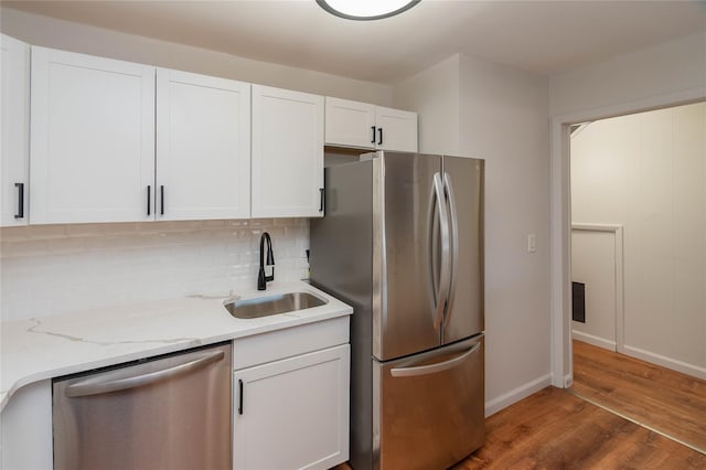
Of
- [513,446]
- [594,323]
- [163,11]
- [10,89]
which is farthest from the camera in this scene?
[594,323]

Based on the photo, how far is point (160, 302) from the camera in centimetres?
189

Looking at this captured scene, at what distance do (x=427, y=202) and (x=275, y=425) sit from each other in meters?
1.31

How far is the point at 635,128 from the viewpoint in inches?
123

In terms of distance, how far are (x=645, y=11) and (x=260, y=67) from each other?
2158 mm

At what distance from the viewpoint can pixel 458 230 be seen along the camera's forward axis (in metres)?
1.79

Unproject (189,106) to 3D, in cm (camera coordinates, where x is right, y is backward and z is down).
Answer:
(-81, -167, -63)

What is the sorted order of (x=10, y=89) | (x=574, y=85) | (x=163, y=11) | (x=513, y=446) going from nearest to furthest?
(x=10, y=89)
(x=163, y=11)
(x=513, y=446)
(x=574, y=85)

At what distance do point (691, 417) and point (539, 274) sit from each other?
128cm

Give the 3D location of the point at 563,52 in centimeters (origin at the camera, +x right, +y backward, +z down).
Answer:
(136, -219, -118)

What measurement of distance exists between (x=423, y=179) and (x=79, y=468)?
71.3 inches

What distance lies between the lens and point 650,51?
2135mm

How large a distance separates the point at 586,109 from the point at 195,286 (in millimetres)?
2934

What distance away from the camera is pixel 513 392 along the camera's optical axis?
98.4 inches

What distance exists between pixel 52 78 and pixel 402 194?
1566mm

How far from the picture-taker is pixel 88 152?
58.1 inches

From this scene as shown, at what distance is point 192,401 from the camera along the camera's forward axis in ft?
4.66

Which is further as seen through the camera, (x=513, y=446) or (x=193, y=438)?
(x=513, y=446)

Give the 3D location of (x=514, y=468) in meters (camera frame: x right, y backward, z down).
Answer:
(0.89, -1.87, 1.29)

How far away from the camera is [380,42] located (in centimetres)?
198

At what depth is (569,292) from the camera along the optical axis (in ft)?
8.94

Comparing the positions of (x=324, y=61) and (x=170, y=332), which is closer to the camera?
(x=170, y=332)

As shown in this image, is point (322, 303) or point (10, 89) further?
point (322, 303)
